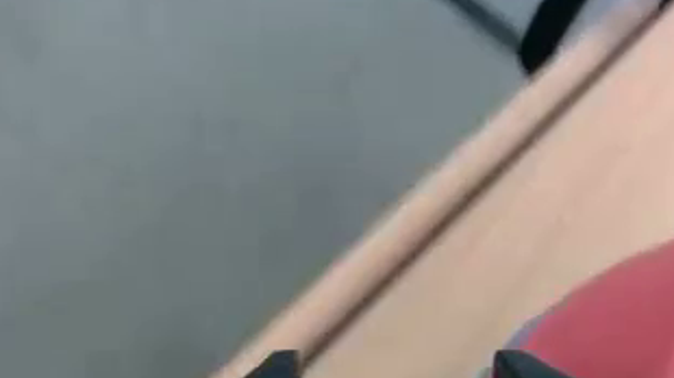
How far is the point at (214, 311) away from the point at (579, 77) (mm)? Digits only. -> 975
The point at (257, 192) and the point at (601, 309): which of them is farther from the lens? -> point at (257, 192)
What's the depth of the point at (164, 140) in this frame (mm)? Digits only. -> 1351
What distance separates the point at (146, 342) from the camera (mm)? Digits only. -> 1161
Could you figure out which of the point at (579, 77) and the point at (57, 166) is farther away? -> point at (57, 166)
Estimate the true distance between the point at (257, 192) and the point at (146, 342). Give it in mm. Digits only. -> 340
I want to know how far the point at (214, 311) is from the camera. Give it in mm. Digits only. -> 1197
